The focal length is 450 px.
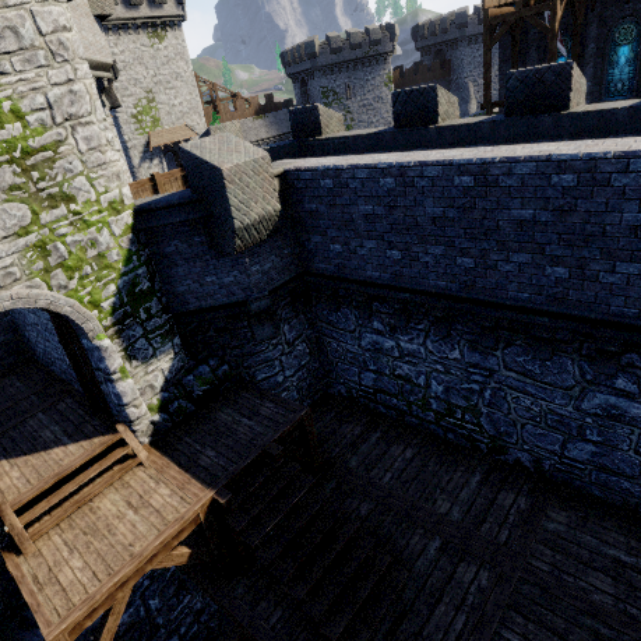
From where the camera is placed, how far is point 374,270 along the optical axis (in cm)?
996

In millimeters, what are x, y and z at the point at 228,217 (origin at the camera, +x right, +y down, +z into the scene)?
(-1882, -2104, 8786)

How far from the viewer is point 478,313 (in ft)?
29.5

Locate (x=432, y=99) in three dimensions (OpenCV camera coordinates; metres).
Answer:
(2.86, -5.78, 11.70)

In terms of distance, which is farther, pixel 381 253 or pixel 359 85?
pixel 359 85

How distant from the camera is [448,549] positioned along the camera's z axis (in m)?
9.22

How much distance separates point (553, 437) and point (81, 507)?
380 inches

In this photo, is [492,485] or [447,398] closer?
[492,485]

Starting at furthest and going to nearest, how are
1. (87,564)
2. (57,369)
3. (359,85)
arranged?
(359,85) > (57,369) > (87,564)

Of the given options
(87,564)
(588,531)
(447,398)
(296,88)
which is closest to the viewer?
(87,564)

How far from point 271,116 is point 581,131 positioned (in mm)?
48227

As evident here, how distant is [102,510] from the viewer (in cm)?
849

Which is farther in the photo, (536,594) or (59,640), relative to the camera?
(536,594)

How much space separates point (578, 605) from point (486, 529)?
5.88ft

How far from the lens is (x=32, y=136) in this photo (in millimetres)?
7214

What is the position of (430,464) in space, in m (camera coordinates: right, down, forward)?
(2.58, 3.40, 11.12)

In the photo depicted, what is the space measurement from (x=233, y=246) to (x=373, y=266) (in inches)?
121

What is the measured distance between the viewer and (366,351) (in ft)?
39.7

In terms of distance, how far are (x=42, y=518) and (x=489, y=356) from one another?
9.60m

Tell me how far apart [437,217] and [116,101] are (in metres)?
12.0

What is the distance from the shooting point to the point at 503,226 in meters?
7.81

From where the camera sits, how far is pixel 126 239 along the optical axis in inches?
351

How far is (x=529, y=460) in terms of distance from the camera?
34.2 ft
